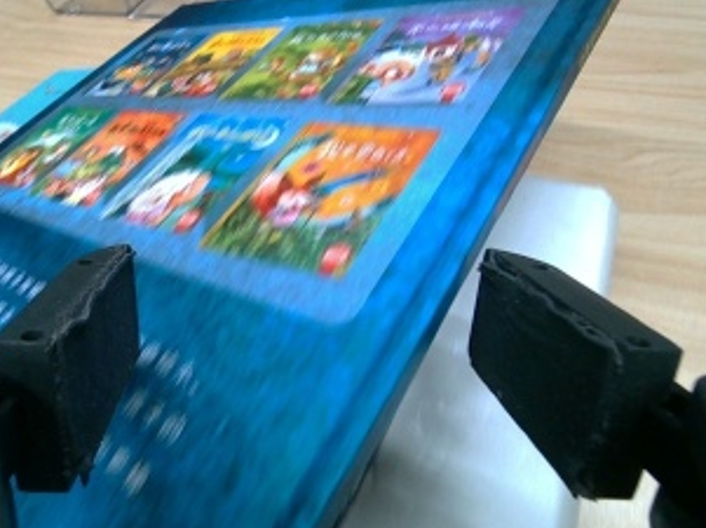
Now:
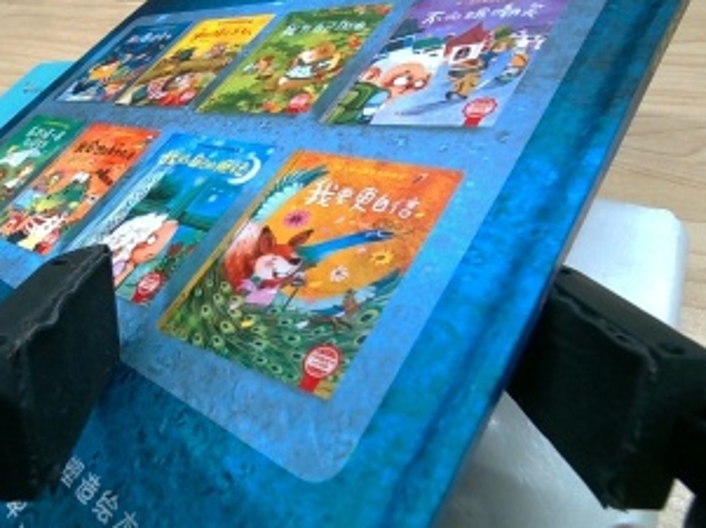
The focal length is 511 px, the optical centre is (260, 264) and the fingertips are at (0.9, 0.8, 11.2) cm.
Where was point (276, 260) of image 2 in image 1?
[296, 195]
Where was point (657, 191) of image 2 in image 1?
[598, 182]
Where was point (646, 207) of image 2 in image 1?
[585, 186]
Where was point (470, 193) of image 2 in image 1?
[445, 144]
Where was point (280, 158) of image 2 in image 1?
[295, 128]
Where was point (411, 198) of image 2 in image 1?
[401, 149]
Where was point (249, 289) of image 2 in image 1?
[275, 215]
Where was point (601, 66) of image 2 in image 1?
[542, 60]
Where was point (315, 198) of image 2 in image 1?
[325, 153]
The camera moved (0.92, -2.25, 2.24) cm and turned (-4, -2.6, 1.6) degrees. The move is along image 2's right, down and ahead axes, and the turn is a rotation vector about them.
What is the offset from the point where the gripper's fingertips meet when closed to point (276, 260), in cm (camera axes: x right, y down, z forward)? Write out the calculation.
In image 1: (296, 195)
Lens distortion: small
With the camera's turn undone = (296, 195) rotated by (4, 2.6, -1.6) degrees = (317, 157)
Shift in y = 157 - 260 = -103 px
Pixels from centre = 157 - 264 = -107 px
Depth = (focal length × move down - pixels from centre × move ahead) / shift = (511 × (-2.25) - (-107) × 2.24) / (-103) = (-1149.75 - (-239.68)) / (-103) = -910.07 / (-103) = 8.8 cm
Right of the camera = (x - centre x) × depth / focal length = (276 - 260) × 8.8 / 511 = 0.3 cm
Down from the camera = (y - centre y) × depth / focal length = (260 - 264) × 8.8 / 511 = -0.1 cm
Offset = (right, down, depth) - fingertips = (0.3, -0.1, 8.8) - (0.9, 0.8, 11.2) = (-0.6, -0.9, -2.4) cm
Between the fingers? maybe
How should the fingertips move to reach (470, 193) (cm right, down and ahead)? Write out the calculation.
In image 1: (445, 144)
Lens distortion: small
With the camera's turn undone = (445, 144) rotated by (4, 2.6, -1.6) degrees = (472, 97)
Shift in y = 97 - 193 = -96 px
Pixels from centre = 97 - 264 = -167 px
Depth = (focal length × move down - pixels from centre × move ahead) / shift = (511 × (-2.25) - (-167) × 2.24) / (-96) = (-1149.75 - (-374.08)) / (-96) = -775.67 / (-96) = 8.1 cm
Right of the camera = (x - centre x) × depth / focal length = (470 - 260) × 8.1 / 511 = 3.3 cm
Down from the camera = (y - centre y) × depth / focal length = (193 - 264) × 8.1 / 511 = -1.1 cm
Offset = (right, down, depth) - fingertips = (3.3, -1.1, 8.1) - (0.9, 0.8, 11.2) = (2.4, -1.9, -3.1) cm
Between the fingers? no
